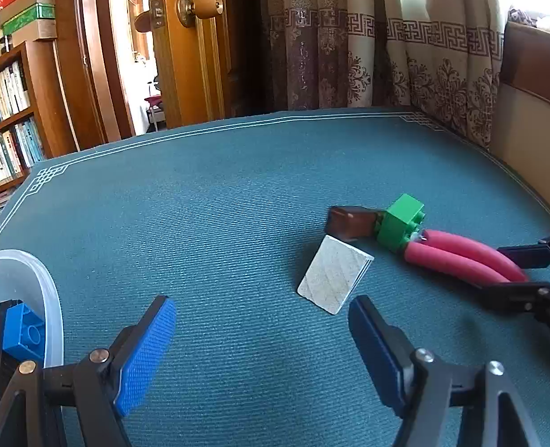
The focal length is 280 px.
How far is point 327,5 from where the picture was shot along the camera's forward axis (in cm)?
44.3

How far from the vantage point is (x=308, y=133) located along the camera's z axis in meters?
0.373

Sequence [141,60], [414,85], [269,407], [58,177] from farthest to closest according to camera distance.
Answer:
[141,60], [414,85], [58,177], [269,407]

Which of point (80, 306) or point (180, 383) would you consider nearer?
point (180, 383)

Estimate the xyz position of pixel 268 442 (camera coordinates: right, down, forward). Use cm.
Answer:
(-0.1, 10.3, 10.0)

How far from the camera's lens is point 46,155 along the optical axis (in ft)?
2.478

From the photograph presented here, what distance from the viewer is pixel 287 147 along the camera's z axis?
1.096 ft

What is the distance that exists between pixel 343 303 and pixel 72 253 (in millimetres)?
227

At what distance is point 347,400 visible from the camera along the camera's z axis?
11.5 centimetres

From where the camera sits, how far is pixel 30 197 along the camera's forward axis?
0.921 ft

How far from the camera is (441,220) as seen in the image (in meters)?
0.220

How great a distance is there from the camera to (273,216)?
0.229m

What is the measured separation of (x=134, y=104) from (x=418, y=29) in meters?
2.503

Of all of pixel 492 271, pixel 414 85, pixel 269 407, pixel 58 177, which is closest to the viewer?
pixel 269 407

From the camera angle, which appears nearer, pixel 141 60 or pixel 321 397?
pixel 321 397

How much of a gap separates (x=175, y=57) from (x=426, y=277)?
497mm

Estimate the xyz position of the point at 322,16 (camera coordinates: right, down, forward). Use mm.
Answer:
(108, -447, 465)

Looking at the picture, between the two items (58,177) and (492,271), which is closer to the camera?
(492,271)

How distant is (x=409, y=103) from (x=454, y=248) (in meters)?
0.448

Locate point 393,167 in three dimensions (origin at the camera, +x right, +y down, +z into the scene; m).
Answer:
(0.139, -0.066, 0.296)

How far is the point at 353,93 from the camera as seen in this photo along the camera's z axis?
0.513 m

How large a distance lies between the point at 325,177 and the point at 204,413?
235 mm

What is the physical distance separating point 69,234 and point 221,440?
232 millimetres
